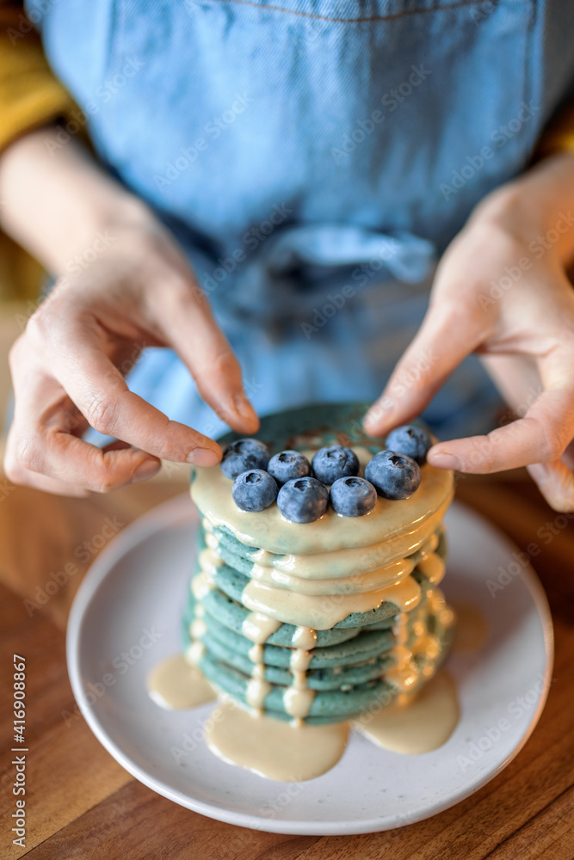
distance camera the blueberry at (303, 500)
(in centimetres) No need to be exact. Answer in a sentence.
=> The blueberry at (303, 500) has a depth from the camera of 34 centimetres.
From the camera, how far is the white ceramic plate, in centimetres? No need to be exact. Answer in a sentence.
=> From the viewpoint of this photo, the white ceramic plate is 36 centimetres away.
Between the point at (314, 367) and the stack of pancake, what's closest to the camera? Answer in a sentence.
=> Comparing the point at (314, 367) and the stack of pancake, the smaller distance from the camera belongs to the stack of pancake.
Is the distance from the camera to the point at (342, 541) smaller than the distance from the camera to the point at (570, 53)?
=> Yes.
